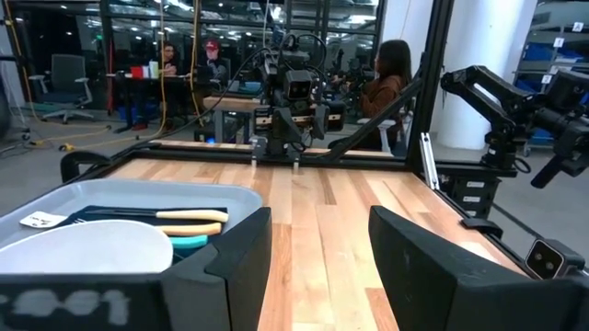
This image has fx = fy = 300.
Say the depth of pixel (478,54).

approx. 404 centimeters

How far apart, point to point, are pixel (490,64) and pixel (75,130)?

approx. 562 centimeters

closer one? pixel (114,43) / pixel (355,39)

pixel (114,43)

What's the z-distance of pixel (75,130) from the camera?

approx. 385 centimeters

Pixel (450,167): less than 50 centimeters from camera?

no

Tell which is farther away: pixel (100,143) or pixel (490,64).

pixel (490,64)

